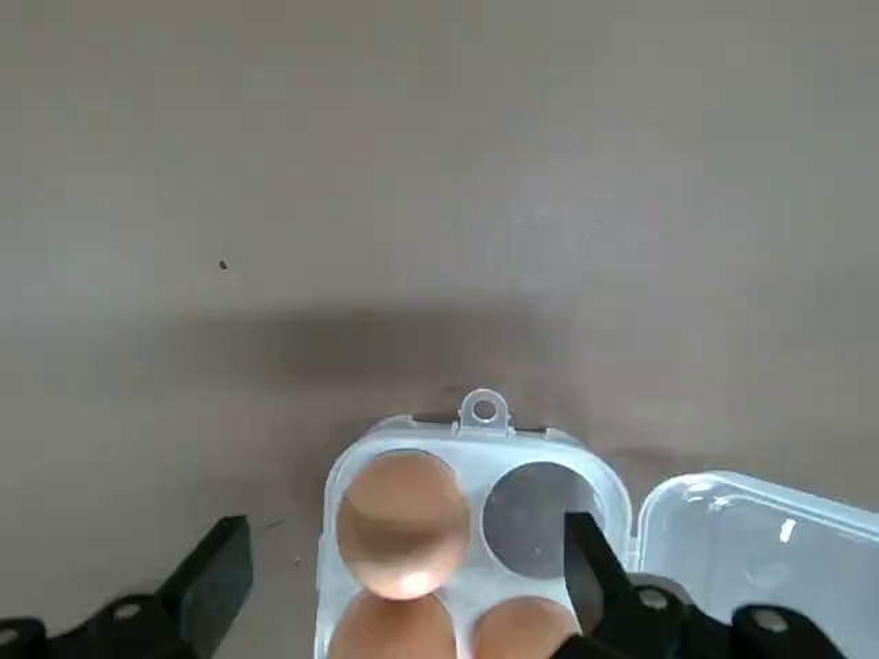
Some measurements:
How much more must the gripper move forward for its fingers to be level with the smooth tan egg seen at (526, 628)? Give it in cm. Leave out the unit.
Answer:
1.5
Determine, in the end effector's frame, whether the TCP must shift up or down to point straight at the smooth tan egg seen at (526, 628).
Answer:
down
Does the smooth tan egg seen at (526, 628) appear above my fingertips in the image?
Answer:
no
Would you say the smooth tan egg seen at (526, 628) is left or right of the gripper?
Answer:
right
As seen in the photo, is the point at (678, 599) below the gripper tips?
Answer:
yes
